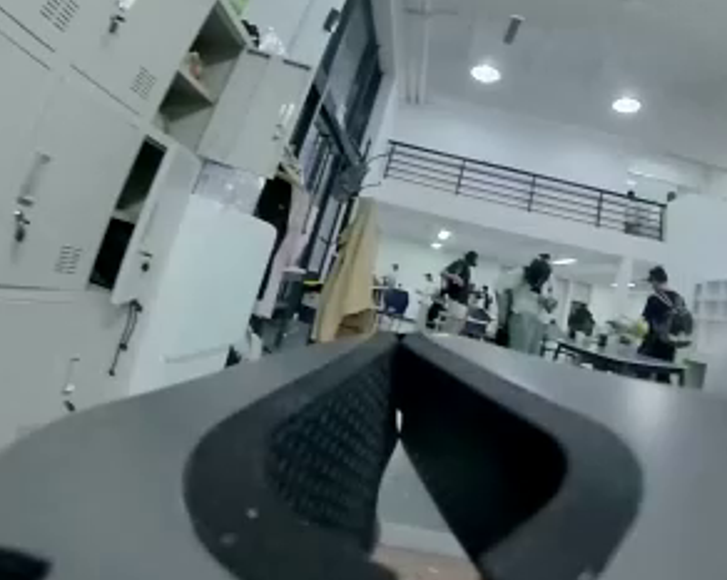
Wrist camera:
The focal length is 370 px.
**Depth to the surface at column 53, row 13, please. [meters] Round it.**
Roughly 0.43 m.

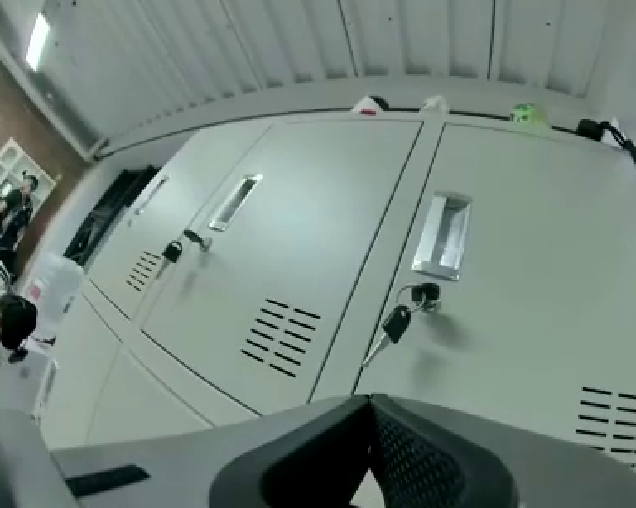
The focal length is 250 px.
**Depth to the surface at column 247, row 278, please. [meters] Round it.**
Roughly 0.28 m.

